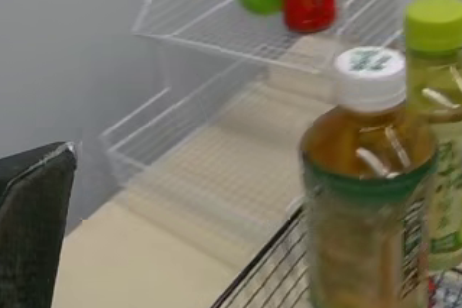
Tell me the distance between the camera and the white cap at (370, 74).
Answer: Around 229 millimetres
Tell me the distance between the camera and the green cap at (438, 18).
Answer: Around 267 millimetres
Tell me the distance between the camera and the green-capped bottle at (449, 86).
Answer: Around 277 millimetres
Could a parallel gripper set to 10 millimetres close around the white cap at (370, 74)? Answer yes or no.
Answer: No
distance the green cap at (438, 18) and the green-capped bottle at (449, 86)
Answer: Around 35 millimetres
